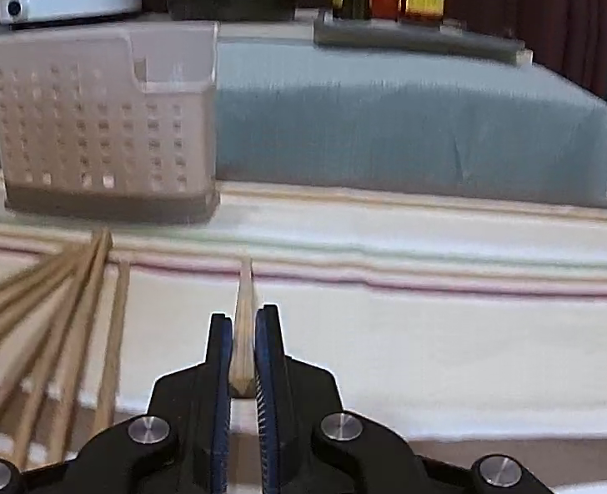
(1) Quick one: depth of pixel (42, 168) (centimetres)? Round it. Number only.
Solution: 37
(2) Quick one: depth of pixel (92, 129) (centimetres)? Round it. Number only.
Solution: 35
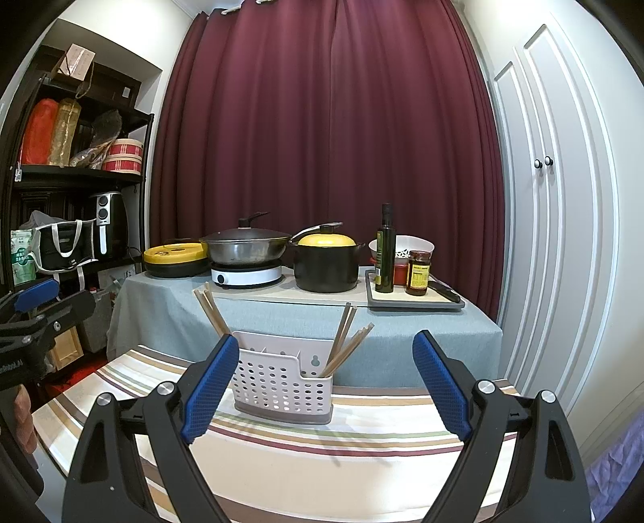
(3) Quick one: depth of pixel (363, 237) (centimetres)? Round it. Number only.
Solution: 108
(4) Quick one: depth of pixel (308, 388) (centimetres)? Round it. Number only.
Solution: 36
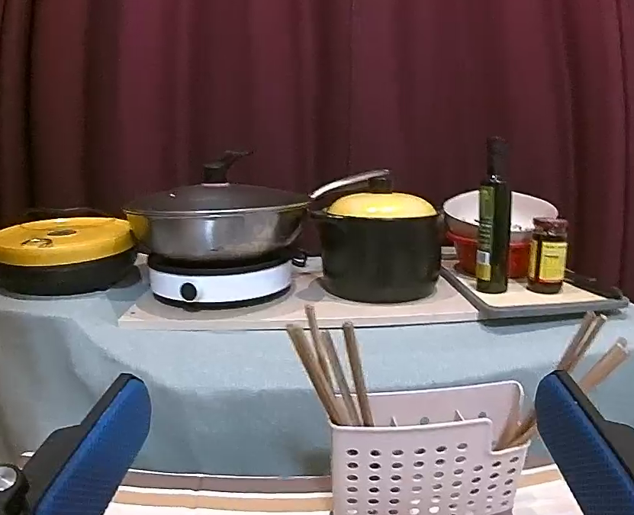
(5) Quick one: depth of pixel (77, 262) (centimetres)? Round it. Number only.
Solution: 70
(6) Quick one: depth of pixel (402, 497) (centimetres)? Round it. Number only.
Solution: 38
